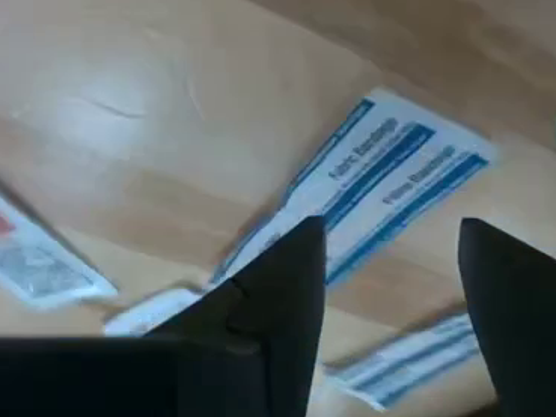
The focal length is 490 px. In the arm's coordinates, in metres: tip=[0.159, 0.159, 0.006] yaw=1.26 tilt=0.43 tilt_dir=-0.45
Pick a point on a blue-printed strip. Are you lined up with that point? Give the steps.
Blue-printed strip: pixel (472, 164)
Spot straight below the gripper: (393, 196)
Error right in the image ≈ 0.017 m
Error up in the image ≈ 0.012 m
Image right, in the arm's axes = (cos(yaw), sin(yaw)) = (cos(1.26), sin(1.26)) = (0.306, 0.952)
Image up, in the arm's axes = (-sin(yaw), cos(yaw)) = (-0.952, 0.306)
Move = error right × image right + error up × image up = 0.017 × (0.306, 0.952) + 0.012 × (-0.952, 0.306) = (-0.006, 0.020) m
New position = tip + move = (0.159, 0.159) + (-0.006, 0.020) = (0.153, 0.179) m
Length of the move = √((-0.006)² + 0.020²) = 0.021 m
Lined up (within 0.02 m)? 0.021 ≥ 0.02, so no
